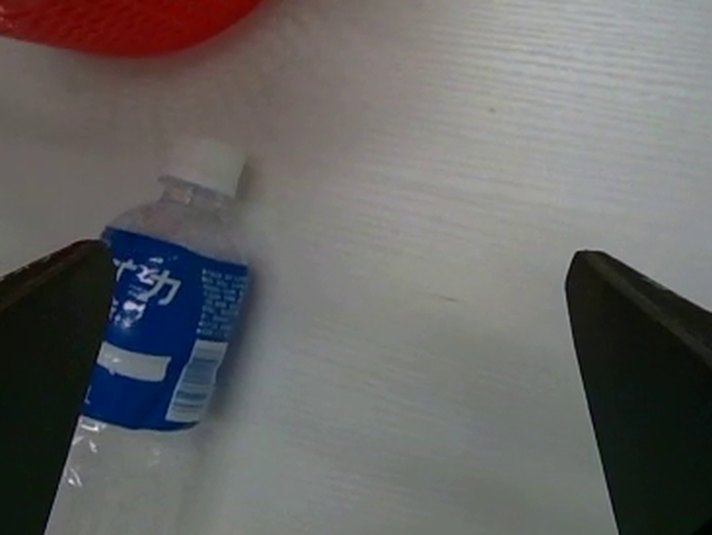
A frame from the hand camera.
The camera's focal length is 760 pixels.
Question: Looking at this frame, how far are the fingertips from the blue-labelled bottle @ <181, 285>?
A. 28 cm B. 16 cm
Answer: B.

